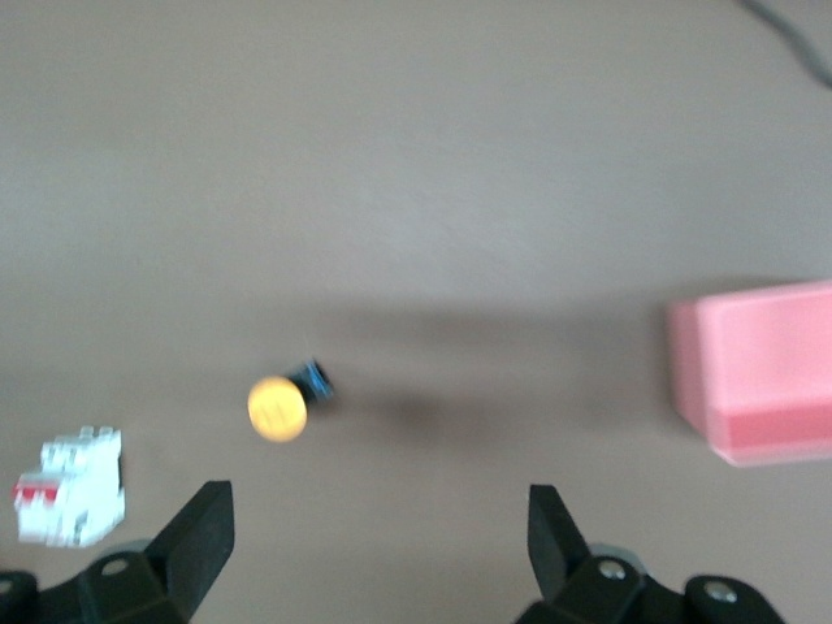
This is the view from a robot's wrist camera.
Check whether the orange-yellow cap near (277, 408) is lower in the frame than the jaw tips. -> No.
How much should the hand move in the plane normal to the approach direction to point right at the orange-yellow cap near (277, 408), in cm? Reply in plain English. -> To center the orange-yellow cap near (277, 408) on the tool axis, the gripper moves 8.1 centimetres to the left and 2.2 centimetres down.
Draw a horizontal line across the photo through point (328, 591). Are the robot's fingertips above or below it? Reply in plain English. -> In the photo, the robot's fingertips are above point (328, 591).
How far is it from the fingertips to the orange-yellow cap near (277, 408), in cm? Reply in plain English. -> The Euclidean distance from the gripper fingertips to the orange-yellow cap near (277, 408) is 18.5 centimetres.
